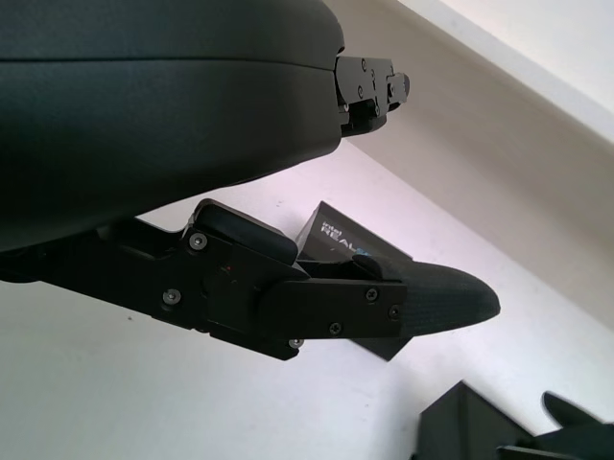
range to the surface at (x=548, y=126): 48cm
relative depth the surface at (x=505, y=394) wrt the surface at (x=257, y=405): 10cm
sensor-to-surface at (x=590, y=307) distance: 56cm
the surface at (x=476, y=347) or the surface at (x=358, y=209) in front: the surface at (x=476, y=347)
